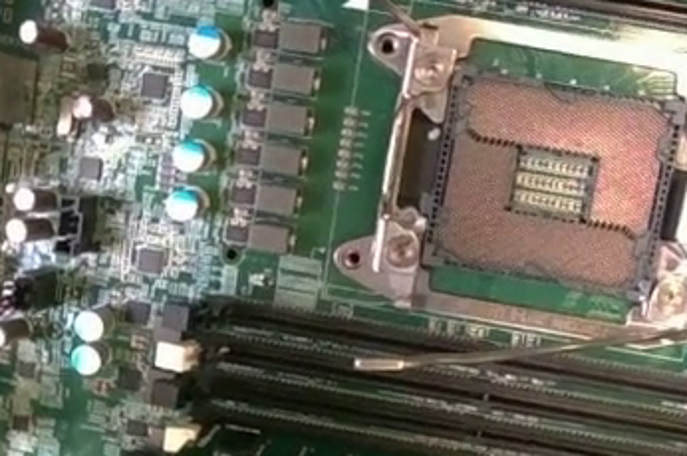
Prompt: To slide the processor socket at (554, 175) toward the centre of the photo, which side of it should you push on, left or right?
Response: right

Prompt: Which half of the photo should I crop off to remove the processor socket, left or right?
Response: right

